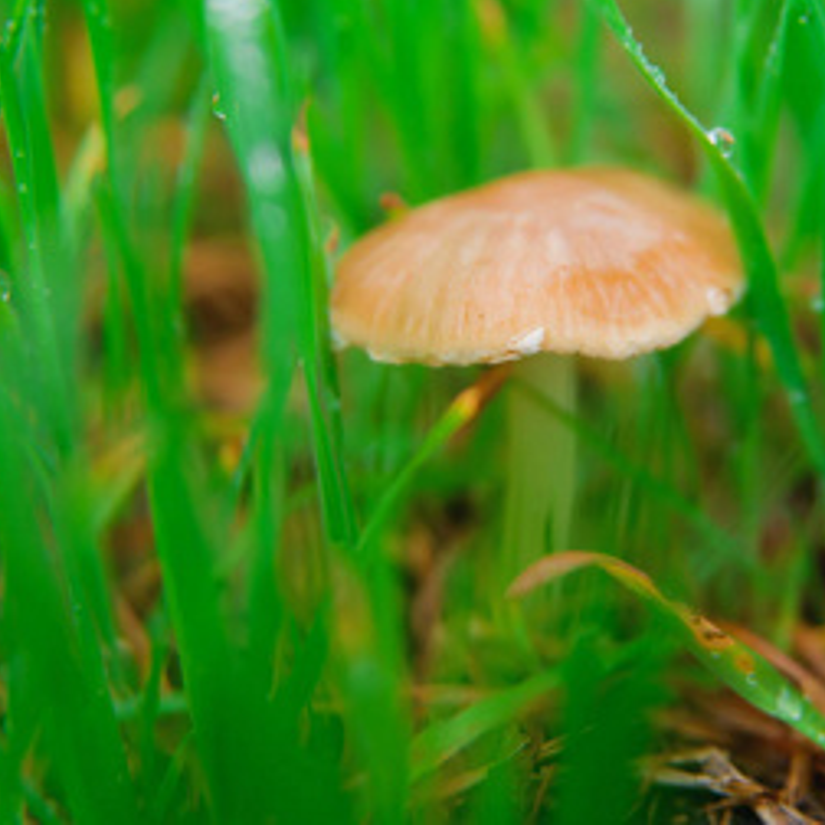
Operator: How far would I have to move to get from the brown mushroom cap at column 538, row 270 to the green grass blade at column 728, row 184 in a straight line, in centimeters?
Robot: 1.7 cm
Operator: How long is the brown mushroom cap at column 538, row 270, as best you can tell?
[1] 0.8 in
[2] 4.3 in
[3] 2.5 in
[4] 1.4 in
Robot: [4]
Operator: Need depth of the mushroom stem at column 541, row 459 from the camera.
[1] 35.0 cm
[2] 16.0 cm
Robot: [2]
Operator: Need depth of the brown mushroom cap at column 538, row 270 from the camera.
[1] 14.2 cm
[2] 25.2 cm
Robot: [1]
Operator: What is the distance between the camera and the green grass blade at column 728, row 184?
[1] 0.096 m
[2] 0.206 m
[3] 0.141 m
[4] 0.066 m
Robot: [3]
